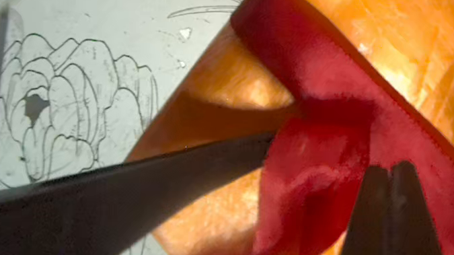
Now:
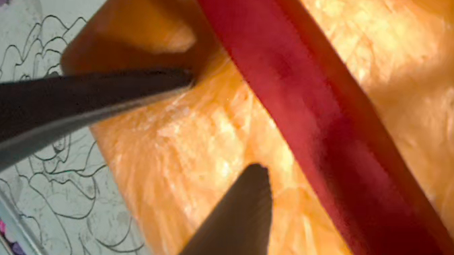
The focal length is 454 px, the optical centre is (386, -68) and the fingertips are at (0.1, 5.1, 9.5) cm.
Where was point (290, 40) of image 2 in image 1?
[370, 97]
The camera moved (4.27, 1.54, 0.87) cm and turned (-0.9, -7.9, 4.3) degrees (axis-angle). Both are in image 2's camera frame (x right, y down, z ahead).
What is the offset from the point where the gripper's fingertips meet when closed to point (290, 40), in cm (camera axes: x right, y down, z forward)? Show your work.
Same point in image 1: (370, 97)
Lens distortion: small
With the camera's turn undone = (370, 97) rotated by (0.9, 7.9, -4.3) degrees = (445, 88)
Disparity in x = 445 − 290 = 155 px
Pixels from centre = 445 − 386 = 59 px
Depth = (focal length × move right − pixels from centre × move ahead) / disparity = (454 × 4.27 − 59 × 0.87) / 155 = (1938.58 − 51.33) / 155 = 1887.25 / 155 = 12.2 cm
Right of the camera ≈ -2.6 cm
Down from the camera ≈ 2.7 cm
Offset = (right, down, depth) − fingertips = (-2.6, 2.7, 12.2) − (0.1, 5.1, 9.5) = (-2.7, -2.4, 2.7) cm
Is that point where the fingertips would close? no
